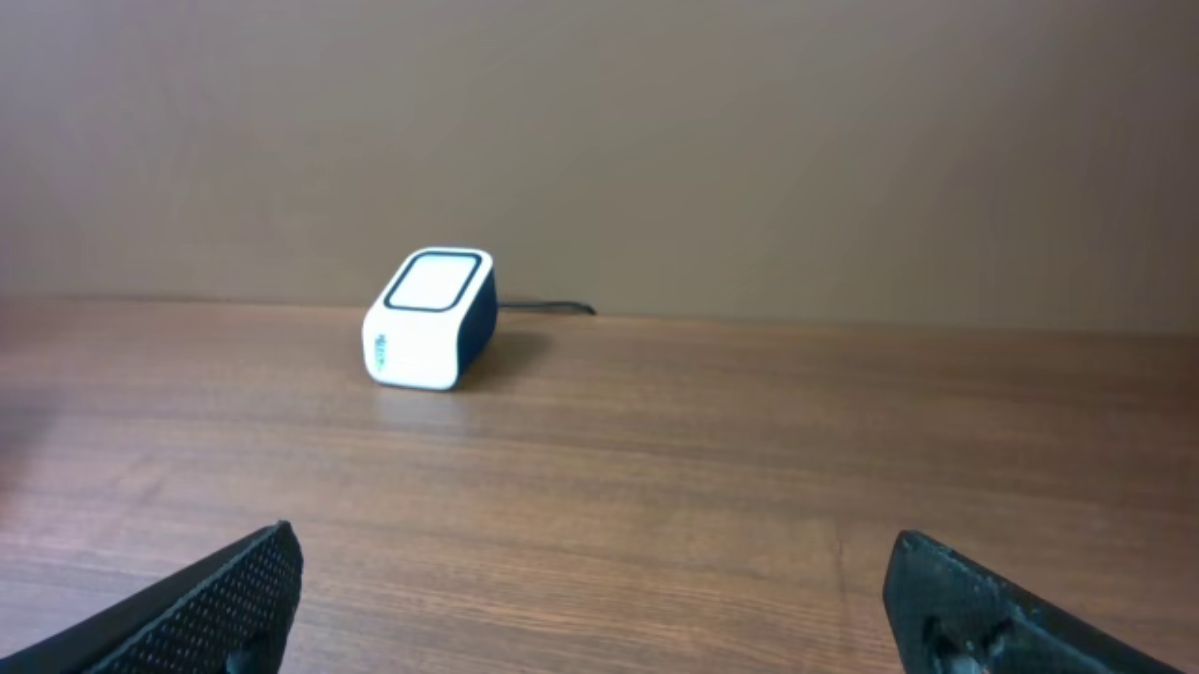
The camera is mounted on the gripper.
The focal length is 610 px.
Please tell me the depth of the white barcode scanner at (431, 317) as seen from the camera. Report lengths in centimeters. Roughly 50.0 centimeters.
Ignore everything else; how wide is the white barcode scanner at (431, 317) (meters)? Roughly 0.111 meters.
